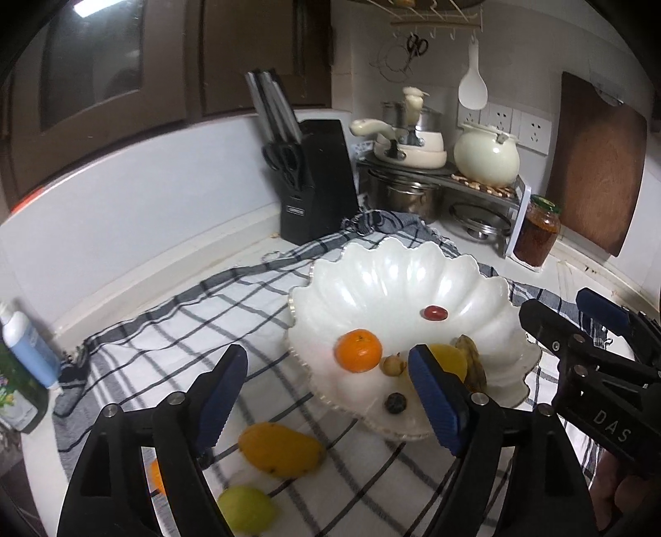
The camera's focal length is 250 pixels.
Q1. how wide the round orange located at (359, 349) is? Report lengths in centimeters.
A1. 5 cm

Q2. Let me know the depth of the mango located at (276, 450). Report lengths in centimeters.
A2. 17 cm

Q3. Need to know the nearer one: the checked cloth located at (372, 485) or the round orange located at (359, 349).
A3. the checked cloth

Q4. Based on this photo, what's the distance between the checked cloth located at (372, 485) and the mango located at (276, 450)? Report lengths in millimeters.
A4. 93 mm

